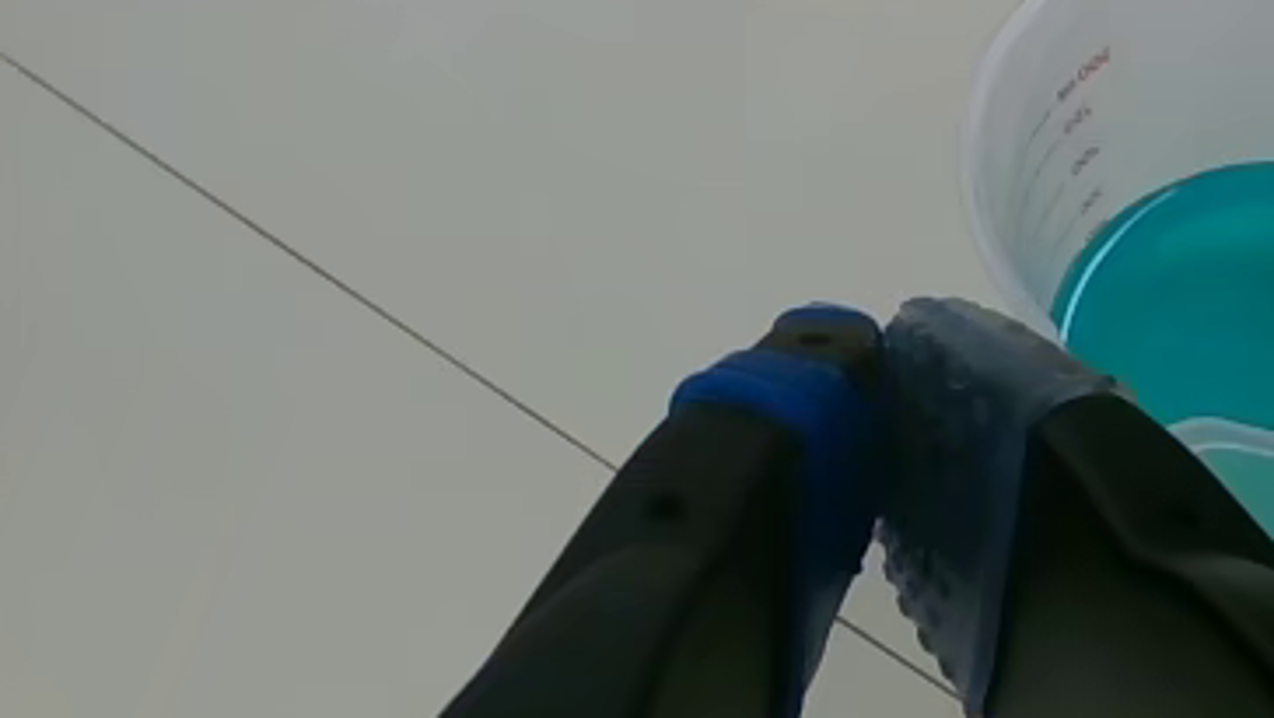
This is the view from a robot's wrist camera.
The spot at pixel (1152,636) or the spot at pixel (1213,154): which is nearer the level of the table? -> The spot at pixel (1213,154) is lower.
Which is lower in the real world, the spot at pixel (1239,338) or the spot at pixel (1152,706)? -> It's the spot at pixel (1239,338).
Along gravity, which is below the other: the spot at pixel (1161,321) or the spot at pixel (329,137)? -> The spot at pixel (329,137) is lower.
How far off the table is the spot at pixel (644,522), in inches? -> Its height is 6.5in.
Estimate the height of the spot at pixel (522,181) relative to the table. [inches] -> Its height is 0.0in.
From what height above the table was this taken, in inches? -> It's 9.8in up.
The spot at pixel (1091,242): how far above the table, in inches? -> It's 1.1in up.
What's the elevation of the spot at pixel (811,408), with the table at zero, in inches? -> Its height is 6.0in.
